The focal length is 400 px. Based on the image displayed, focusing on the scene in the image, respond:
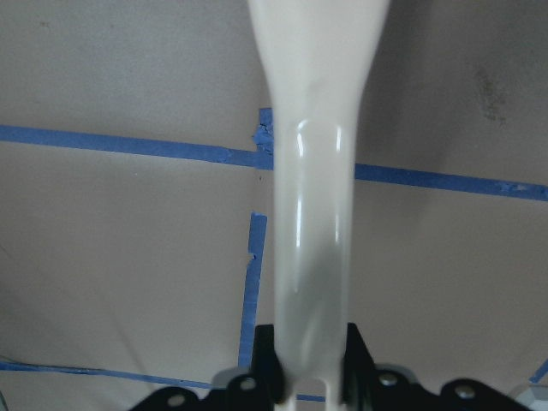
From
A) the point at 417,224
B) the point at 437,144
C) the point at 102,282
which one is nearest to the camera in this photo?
the point at 437,144

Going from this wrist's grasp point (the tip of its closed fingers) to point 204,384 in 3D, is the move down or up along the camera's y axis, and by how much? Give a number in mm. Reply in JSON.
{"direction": "down", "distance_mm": 107}

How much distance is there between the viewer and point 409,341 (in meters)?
0.308

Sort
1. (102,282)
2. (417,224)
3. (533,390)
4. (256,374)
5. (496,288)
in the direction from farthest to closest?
(533,390) > (102,282) > (496,288) > (417,224) > (256,374)

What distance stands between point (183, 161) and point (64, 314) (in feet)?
0.608

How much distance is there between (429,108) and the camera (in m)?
0.193

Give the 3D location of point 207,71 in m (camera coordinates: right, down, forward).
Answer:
(-0.032, -0.063, 0.188)

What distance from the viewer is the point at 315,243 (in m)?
0.130

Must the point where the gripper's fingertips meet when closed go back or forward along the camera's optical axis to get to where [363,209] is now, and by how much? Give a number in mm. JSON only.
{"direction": "forward", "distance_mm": 72}

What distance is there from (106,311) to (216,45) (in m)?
0.225

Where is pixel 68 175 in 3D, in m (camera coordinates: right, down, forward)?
(-0.120, -0.018, 0.230)

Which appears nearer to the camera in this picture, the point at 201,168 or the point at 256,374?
the point at 256,374

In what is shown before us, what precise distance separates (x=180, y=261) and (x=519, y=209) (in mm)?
210

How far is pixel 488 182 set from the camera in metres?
0.217

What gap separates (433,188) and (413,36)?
85 mm

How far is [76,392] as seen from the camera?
389 millimetres

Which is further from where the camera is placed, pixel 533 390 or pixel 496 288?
pixel 533 390

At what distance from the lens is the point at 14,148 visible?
0.726 feet

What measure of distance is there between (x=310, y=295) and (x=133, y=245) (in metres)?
0.167

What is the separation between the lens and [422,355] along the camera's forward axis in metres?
0.319

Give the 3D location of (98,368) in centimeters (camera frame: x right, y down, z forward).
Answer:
(-16.1, 14.8, 36.1)

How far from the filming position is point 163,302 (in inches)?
11.69

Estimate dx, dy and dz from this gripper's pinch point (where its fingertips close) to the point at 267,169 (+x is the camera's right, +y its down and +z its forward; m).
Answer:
(-0.016, -0.078, 0.060)

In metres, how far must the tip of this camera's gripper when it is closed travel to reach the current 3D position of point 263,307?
0.135

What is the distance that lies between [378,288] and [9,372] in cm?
35.1

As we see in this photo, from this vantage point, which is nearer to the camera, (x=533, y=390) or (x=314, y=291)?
(x=314, y=291)

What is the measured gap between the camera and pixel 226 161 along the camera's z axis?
218mm
